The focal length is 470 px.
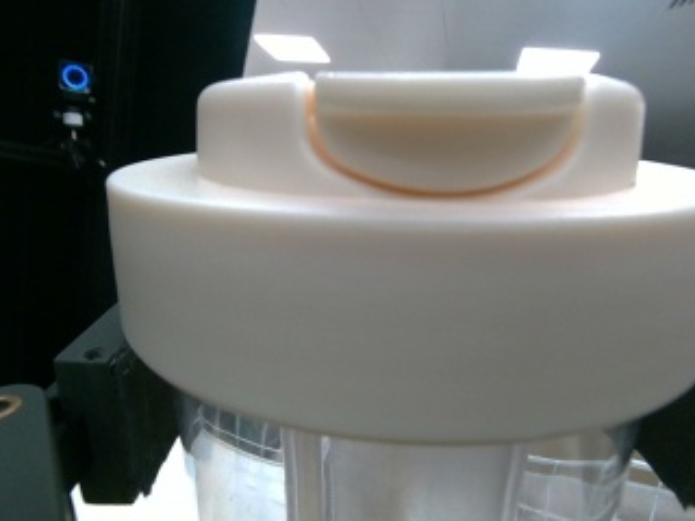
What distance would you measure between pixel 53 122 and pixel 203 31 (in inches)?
17.97

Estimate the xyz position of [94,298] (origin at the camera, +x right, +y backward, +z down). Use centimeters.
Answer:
(-69.6, -129.8, 10.5)

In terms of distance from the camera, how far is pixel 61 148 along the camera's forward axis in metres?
1.198

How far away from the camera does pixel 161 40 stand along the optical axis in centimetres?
129.1

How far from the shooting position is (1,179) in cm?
107.9

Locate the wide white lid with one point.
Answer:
(424, 315)

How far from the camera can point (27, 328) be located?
1.186 meters

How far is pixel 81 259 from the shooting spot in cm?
128.1

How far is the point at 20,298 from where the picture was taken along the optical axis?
1.160m

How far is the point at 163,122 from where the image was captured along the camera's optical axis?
4.345ft

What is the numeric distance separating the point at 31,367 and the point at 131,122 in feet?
2.297

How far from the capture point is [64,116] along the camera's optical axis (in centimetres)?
119.4

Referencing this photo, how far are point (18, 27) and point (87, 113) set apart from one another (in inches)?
8.93

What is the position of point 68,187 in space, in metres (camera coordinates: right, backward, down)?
(-0.730, -1.234, -0.190)

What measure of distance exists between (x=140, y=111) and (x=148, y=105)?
0.101ft
